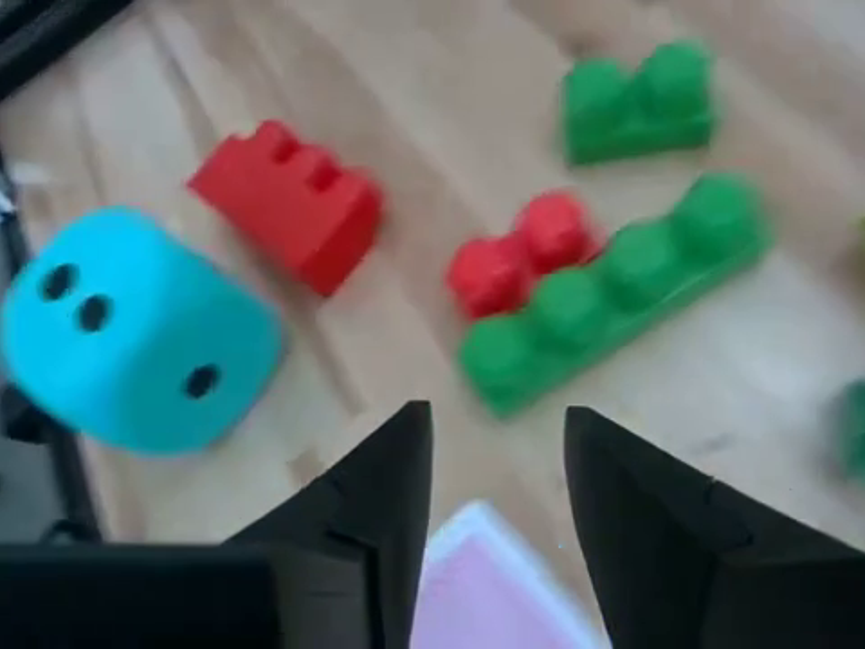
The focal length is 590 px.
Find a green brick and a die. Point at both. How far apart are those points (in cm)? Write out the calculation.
Green brick: pixel (600, 300), depth ~ 21.1 cm
Die: pixel (141, 345), depth ~ 21.1 cm
Difference in the image plane ~ 16.7 cm
Depth difference = 21.1 - 21.1 = 0.0 cm
Total distance = sqrt(difference in the image plane**2 + depth difference**2) = sqrt(16.7**2 + 0.0**2) = 16.7 cm
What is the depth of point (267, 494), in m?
0.26
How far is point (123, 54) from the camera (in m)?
0.41
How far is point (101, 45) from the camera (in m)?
0.42
